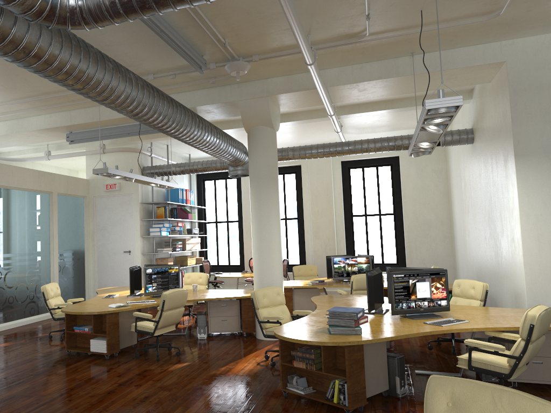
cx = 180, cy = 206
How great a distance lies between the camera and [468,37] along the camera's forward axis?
21.9 feet

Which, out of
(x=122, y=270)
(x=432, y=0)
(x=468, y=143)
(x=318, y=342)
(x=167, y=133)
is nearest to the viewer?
(x=318, y=342)

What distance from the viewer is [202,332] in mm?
8443

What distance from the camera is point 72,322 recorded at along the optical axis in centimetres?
766

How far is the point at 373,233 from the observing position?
68.4ft

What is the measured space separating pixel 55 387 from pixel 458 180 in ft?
33.8

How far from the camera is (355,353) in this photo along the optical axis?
467 cm

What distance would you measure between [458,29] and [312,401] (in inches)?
204

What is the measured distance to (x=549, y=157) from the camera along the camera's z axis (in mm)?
6518

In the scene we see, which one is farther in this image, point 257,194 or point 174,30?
point 257,194

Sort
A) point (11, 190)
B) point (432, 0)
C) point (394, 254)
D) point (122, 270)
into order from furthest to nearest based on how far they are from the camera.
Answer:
point (394, 254) > point (122, 270) > point (11, 190) > point (432, 0)

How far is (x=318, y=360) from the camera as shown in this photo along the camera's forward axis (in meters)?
4.95

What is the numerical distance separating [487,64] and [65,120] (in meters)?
7.30

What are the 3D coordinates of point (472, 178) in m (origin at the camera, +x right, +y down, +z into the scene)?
(5.93, -0.57, 9.67)

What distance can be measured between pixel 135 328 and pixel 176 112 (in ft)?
10.7

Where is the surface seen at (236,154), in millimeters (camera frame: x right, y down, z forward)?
(1133, -1056, 9603)

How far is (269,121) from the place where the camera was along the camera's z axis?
8.27 metres

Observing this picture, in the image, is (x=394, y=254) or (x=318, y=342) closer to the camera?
(x=318, y=342)

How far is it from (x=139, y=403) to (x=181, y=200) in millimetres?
9029

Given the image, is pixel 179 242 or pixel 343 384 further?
pixel 179 242

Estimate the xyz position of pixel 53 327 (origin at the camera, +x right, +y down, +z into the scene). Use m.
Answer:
(-2.67, 2.55, 10.04)

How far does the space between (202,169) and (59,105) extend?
169 inches

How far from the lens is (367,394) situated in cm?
491
